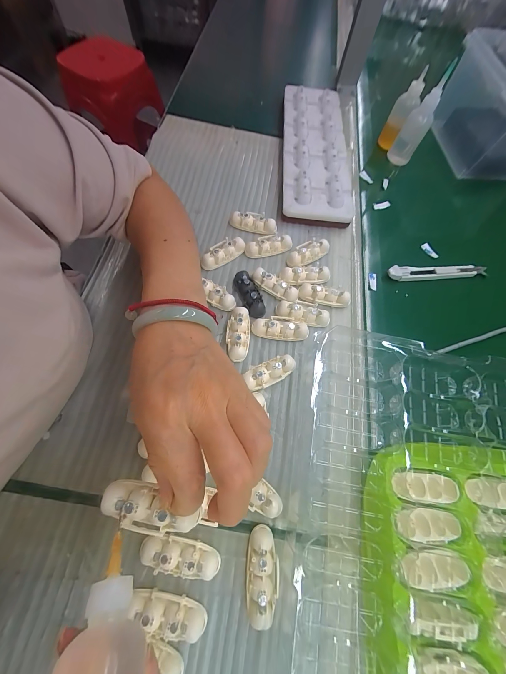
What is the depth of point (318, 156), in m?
0.403
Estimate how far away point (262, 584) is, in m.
0.201
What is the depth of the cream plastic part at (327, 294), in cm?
31.7
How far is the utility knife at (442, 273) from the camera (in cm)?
35.1
